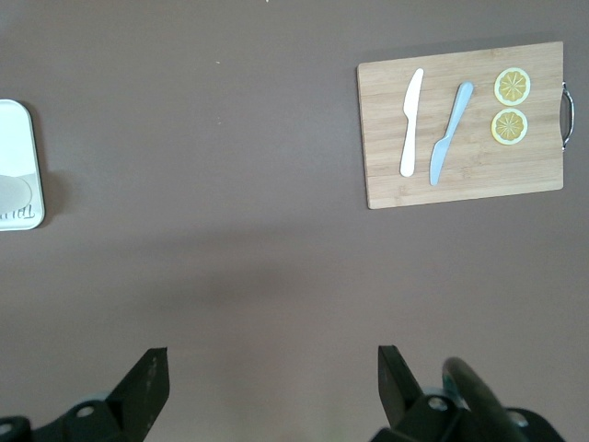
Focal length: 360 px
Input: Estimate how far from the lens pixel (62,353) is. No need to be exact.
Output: 66cm
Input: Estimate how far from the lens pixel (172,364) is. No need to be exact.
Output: 66cm
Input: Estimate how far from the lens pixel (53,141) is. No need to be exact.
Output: 61cm
